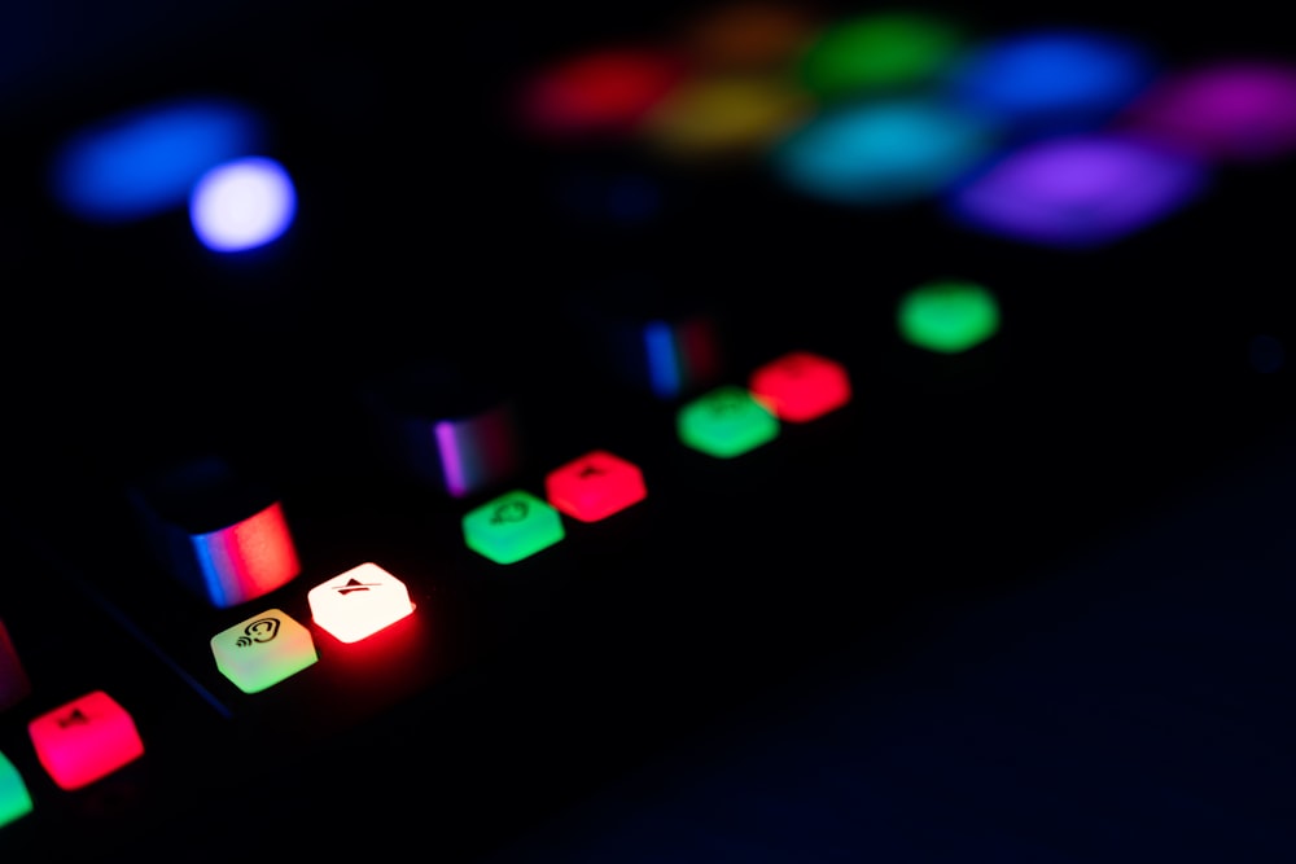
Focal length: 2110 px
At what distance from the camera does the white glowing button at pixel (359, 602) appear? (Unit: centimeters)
Roughly 22.0 cm from the viewpoint.
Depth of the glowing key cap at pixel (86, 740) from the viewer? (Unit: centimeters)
Depth: 20.6 cm.
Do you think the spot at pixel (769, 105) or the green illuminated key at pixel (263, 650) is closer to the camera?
The green illuminated key at pixel (263, 650), I think.
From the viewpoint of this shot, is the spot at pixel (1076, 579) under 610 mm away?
Yes.
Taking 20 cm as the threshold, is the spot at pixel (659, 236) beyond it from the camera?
Yes.
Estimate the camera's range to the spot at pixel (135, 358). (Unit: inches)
Depth: 9.6 in.
